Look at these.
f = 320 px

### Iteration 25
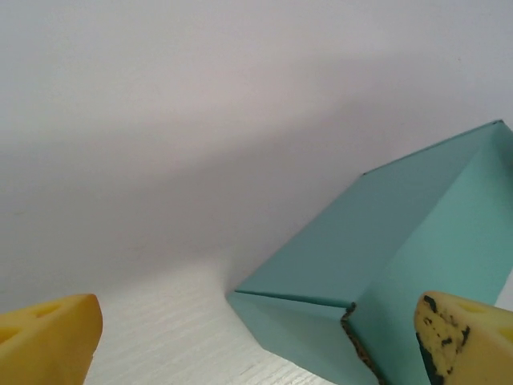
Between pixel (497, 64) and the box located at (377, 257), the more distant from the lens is pixel (497, 64).

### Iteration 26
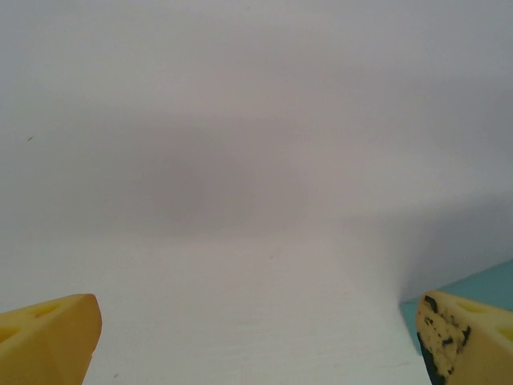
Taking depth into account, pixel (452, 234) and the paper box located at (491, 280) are 5.1 centimetres apart.
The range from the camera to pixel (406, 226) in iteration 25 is 12.7 centimetres.
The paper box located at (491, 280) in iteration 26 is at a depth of 27.6 centimetres.
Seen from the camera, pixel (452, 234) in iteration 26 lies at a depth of 28.2 centimetres.
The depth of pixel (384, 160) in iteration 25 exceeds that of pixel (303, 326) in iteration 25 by 14.9 centimetres.
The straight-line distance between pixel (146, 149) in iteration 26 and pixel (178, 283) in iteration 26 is 10.6 centimetres.
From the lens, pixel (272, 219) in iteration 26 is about 25.2 centimetres away.
